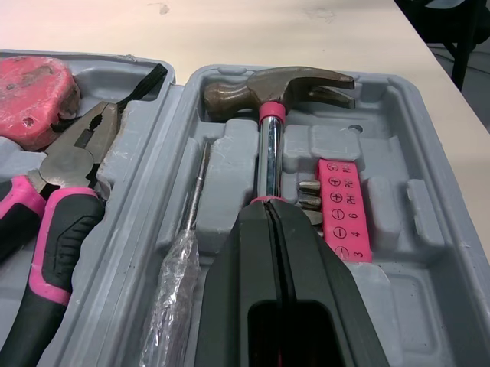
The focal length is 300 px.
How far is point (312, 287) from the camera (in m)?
0.061
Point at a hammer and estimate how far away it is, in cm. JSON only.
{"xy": [269, 145], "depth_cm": 13.2}
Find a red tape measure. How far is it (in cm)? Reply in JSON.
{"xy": [30, 95], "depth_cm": 15.0}
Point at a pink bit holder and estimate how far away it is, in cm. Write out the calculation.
Pixel: (341, 206)
Endpoints: (322, 214), (364, 207)
Apparent size = √((364 − 322)² + (214 − 207)²) = 43 px
Actual size ≈ 1.6 cm
Distance from the camera = focal length × actual size ÷ apparent size = 300 × 1.6 ÷ 43 = 11.2 cm
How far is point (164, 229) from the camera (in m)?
0.108
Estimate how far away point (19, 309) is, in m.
0.091
